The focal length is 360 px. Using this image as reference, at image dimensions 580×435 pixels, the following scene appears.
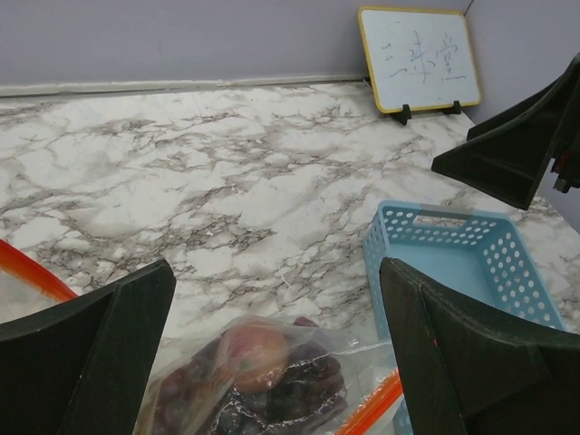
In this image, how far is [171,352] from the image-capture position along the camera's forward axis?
1.238ft

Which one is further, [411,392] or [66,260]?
[66,260]

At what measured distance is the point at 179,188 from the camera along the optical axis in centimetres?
50.6

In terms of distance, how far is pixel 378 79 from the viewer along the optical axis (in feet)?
2.26

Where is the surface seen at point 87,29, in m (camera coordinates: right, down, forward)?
(-0.313, -0.293, 0.534)

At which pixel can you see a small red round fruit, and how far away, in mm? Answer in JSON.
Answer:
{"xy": [259, 351], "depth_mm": 251}

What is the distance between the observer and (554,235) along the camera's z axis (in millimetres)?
631

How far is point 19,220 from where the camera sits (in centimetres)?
42.4

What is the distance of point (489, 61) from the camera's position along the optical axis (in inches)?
30.82

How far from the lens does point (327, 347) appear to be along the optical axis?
9.28 inches

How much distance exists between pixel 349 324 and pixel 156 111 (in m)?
0.46

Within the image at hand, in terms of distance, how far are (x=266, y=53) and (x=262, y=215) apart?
36.5 cm

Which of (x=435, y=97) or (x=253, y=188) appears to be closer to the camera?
(x=253, y=188)

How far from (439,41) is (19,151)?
80.3 cm

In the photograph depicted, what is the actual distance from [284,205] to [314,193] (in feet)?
0.19

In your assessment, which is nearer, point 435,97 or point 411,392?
point 411,392

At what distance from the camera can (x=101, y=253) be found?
42.3cm

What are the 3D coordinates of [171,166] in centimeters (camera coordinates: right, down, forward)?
(-18.1, -8.3, 52.6)
